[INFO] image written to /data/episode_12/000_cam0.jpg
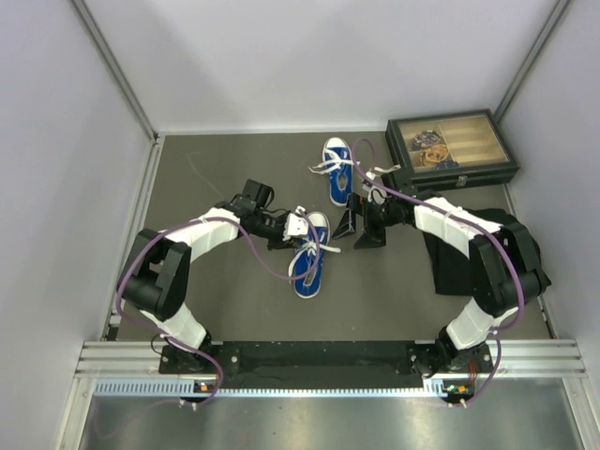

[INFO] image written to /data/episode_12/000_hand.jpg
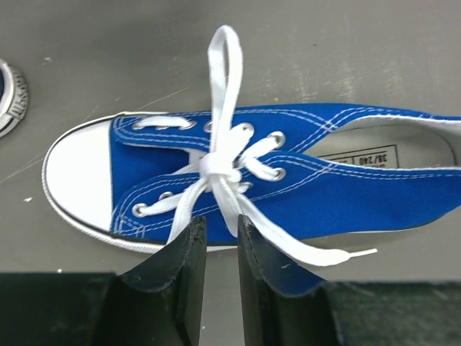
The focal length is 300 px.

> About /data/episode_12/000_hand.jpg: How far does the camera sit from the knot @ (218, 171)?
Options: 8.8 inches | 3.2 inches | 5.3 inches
5.3 inches
